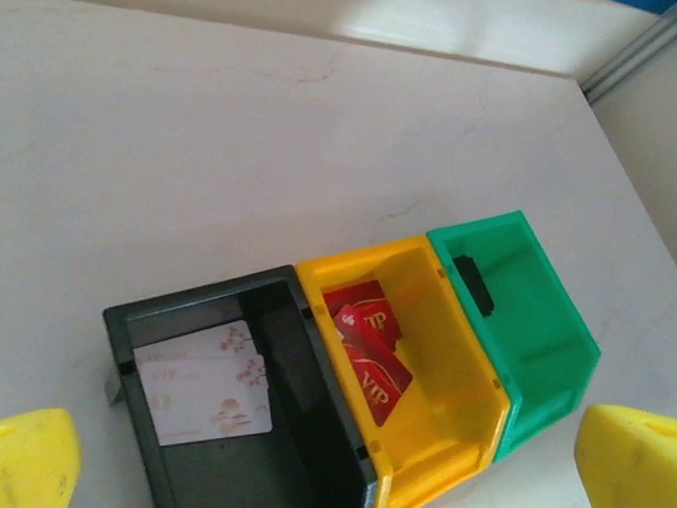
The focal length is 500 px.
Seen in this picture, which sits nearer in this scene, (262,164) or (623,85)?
(262,164)

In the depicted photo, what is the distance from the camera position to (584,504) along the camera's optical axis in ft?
1.48

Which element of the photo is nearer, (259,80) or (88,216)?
(88,216)

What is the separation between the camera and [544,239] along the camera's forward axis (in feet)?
1.93

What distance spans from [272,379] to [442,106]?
407 mm

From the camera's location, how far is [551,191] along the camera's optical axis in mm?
636

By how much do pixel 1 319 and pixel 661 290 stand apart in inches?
28.16

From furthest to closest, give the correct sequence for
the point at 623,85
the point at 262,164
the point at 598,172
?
the point at 623,85 > the point at 598,172 > the point at 262,164

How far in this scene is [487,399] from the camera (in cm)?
36.2

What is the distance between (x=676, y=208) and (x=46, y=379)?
0.83 m

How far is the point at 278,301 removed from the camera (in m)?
0.33

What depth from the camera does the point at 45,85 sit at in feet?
1.26

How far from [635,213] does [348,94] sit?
45.0cm

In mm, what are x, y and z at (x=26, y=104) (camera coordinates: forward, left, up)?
(371, 241, 115)

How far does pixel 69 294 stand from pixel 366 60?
1.360 ft

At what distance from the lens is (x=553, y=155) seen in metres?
0.67

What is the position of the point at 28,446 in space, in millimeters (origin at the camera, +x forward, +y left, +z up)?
(78, 50, -31)

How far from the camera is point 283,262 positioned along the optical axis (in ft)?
1.37

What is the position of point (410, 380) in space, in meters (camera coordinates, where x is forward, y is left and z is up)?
(0.416, -0.059, -0.104)

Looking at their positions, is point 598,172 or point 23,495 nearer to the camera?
point 23,495

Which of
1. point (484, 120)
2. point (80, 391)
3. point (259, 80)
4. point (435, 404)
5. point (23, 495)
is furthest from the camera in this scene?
point (484, 120)

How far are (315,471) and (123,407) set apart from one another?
0.13 m

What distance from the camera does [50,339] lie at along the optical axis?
1.031ft
